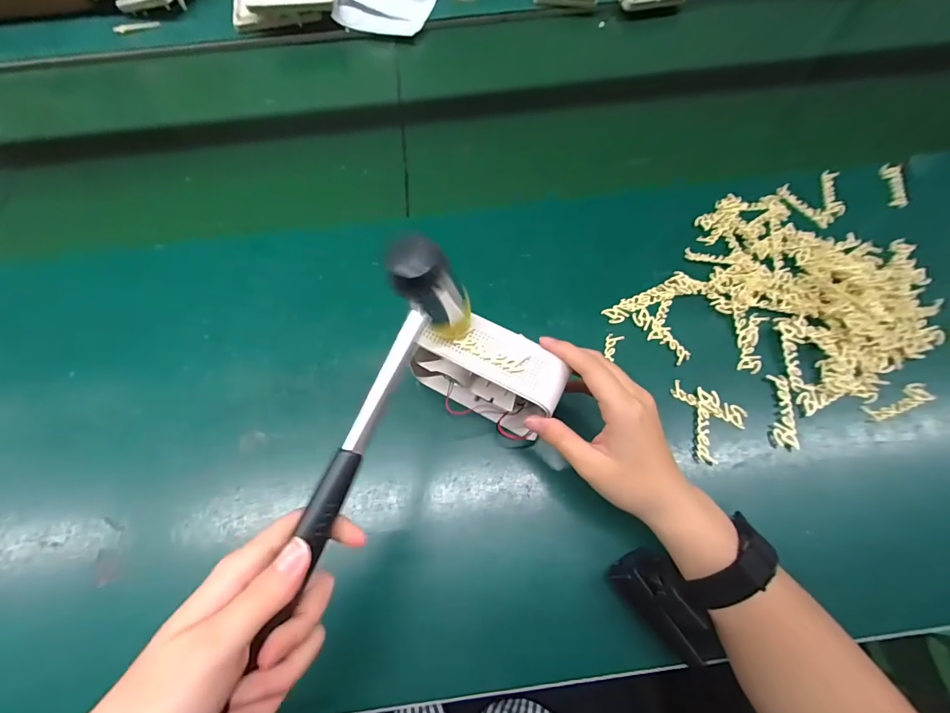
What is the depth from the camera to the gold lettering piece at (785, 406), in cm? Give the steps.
Edge pixels: (775, 375), (785, 448)
Real size across the view ≈ 6.4 cm
Size in the image = √((785 - 775)² + (448 - 375)²) = 74 px
Focal length ≈ 410 px
Depth = focal length · real size / size in the image = 410 · 6.4 / 74 = 35.5 cm
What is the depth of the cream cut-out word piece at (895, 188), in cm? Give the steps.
Edge pixels: (890, 164), (896, 207)
Real size across the view ≈ 5.0 cm
Size in the image = √((896 - 890)² + (207 - 164)²) = 43 px
Depth = focal length · real size / size in the image = 410 · 5.0 / 43 = 47.7 cm
